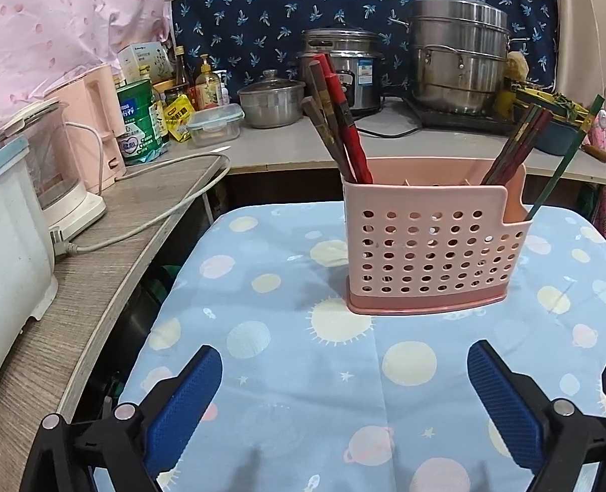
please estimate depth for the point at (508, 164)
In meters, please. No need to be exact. 0.21 m, roughly.
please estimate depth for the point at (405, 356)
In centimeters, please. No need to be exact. Its depth is about 26 cm.
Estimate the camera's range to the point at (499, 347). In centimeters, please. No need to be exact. Maybe 25 cm.
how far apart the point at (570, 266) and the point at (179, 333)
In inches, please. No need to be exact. Around 20 in.
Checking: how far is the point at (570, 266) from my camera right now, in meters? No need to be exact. It's about 0.31 m away.
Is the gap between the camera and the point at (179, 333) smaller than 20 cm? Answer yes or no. No
